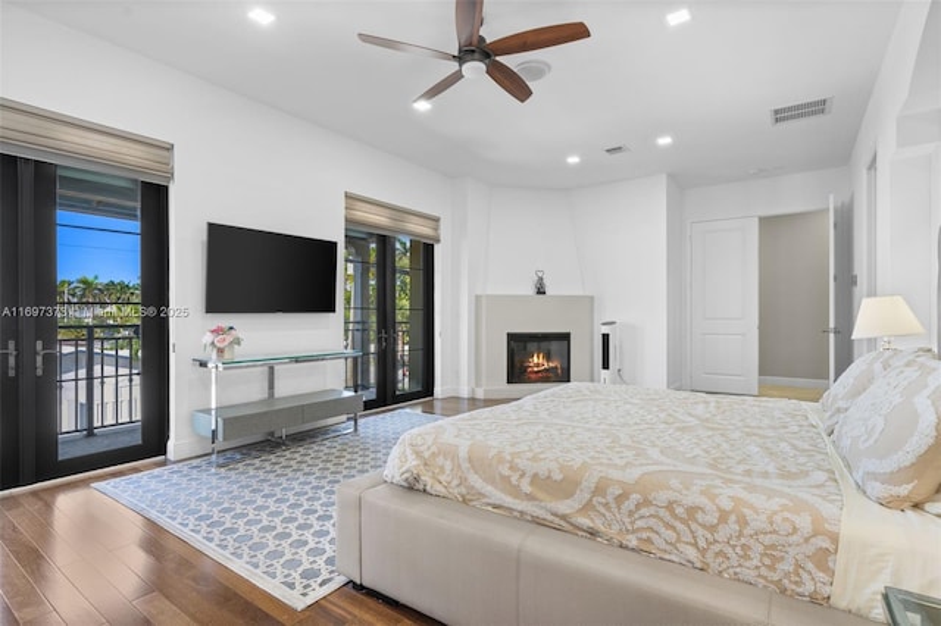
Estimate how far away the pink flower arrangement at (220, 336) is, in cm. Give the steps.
Endpoints: (203, 338), (241, 338)
Physical size ~ 29.1 cm
Size in the image = 241 - 203 = 38 px
Focal length ~ 480 px
Distance from the camera = focal length * physical size / size in the image = 480 * 29.1 / 38 = 367.6 cm
